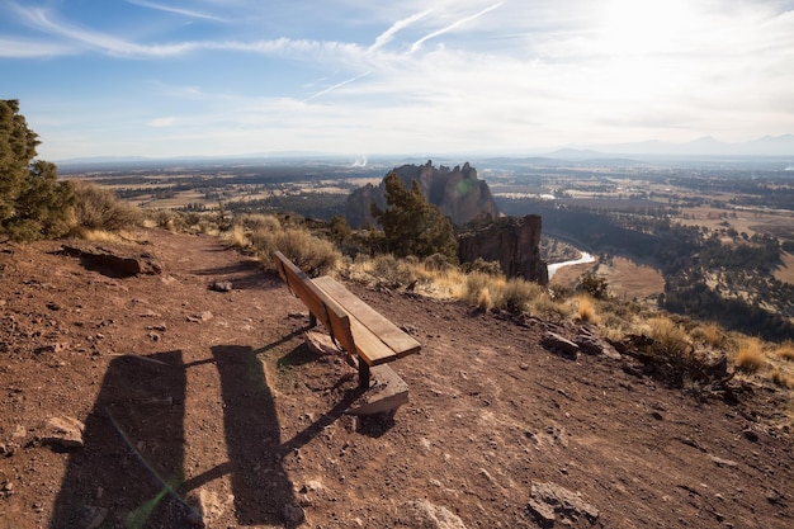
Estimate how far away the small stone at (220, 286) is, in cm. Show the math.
Endpoints: (209, 286), (232, 286)
Physical size ≈ 35.9 cm
Size in the image = 232 − 209 = 23 px
Focal length ≈ 420 px
Distance = focal length × physical size / size in the image = 420 × 35.9 / 23 = 655.6 cm
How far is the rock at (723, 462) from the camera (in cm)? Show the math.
Endpoints: (709, 457), (737, 465)
Physical size ≈ 28.0 cm
Size in the image = √((737 − 709)² + (465 − 457)²) = 29 px
Distance = focal length × physical size / size in the image = 420 × 28.0 / 29 = 405.5 cm
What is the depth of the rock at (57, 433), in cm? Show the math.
Endpoints: (36, 434), (83, 434)
Physical size ≈ 29.6 cm
Size in the image = 83 − 36 = 47 px
Distance = focal length × physical size / size in the image = 420 × 29.6 / 47 = 264.5 cm
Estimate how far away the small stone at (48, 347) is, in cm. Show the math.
Endpoints: (34, 352), (66, 345)
Physical size ≈ 27.6 cm
Size in the image = √((66 − 34)² + (352 − 345)²) = 33 px
Distance = focal length × physical size / size in the image = 420 × 27.6 / 33 = 351.3 cm
